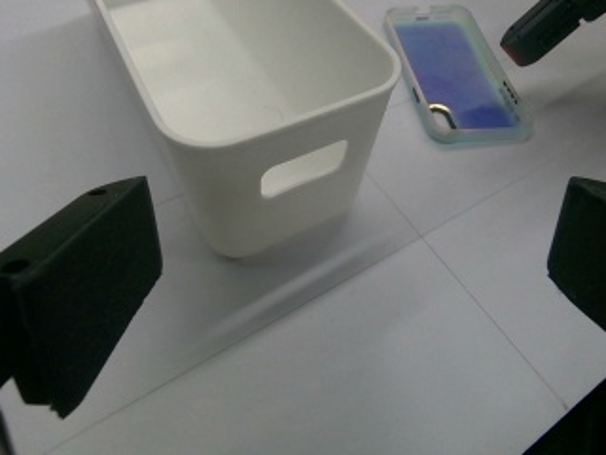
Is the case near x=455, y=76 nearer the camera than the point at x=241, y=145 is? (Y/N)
N.
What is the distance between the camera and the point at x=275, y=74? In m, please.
0.28 m.
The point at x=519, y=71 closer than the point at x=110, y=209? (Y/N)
N.
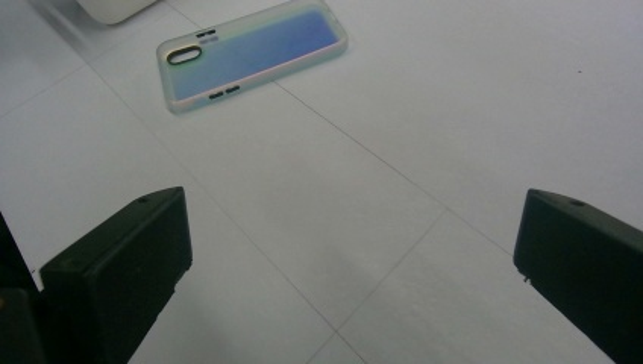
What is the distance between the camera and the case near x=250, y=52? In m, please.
0.27 m.
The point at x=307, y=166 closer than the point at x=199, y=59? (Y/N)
Y.
